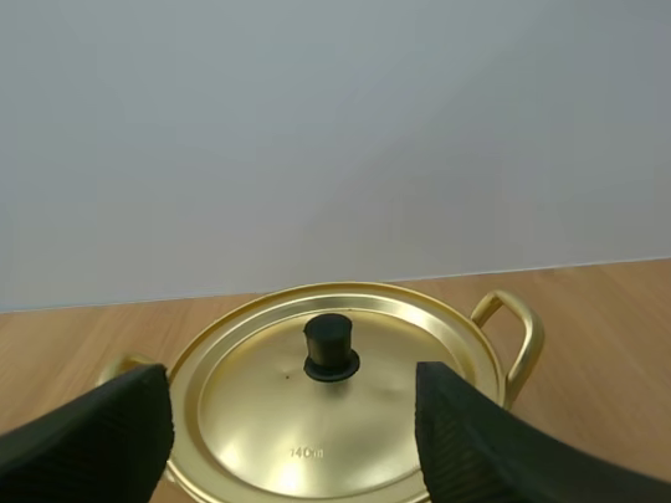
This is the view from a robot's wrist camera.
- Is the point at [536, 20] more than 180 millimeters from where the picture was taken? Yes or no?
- yes
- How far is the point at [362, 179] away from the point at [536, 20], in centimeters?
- about 17.4 centimeters
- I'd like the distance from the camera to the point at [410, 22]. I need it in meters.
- about 0.348 meters
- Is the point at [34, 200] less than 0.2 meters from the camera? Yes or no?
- no
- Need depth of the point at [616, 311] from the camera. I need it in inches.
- about 14.8 inches
